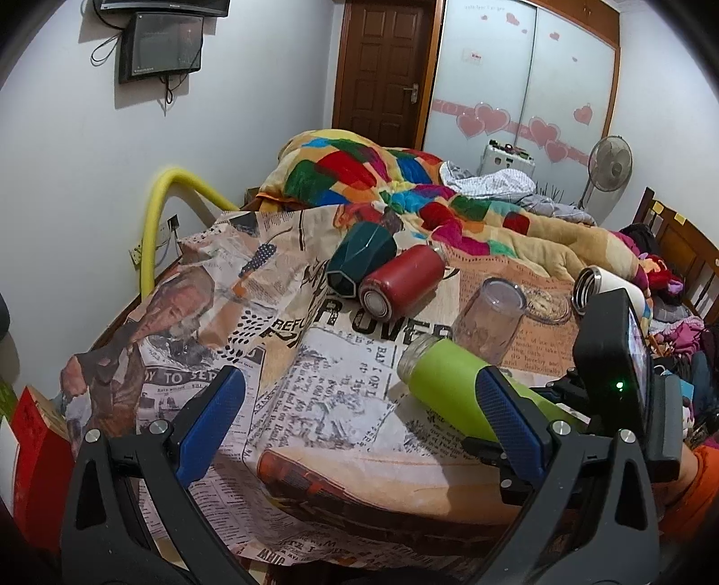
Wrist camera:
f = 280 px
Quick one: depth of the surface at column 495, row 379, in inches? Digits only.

3.8

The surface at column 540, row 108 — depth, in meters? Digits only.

1.409

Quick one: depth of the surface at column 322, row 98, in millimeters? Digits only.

2243

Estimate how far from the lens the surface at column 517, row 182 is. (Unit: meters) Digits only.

0.862

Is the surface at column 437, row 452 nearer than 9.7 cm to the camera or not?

no

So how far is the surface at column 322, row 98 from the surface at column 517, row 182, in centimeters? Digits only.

224.9

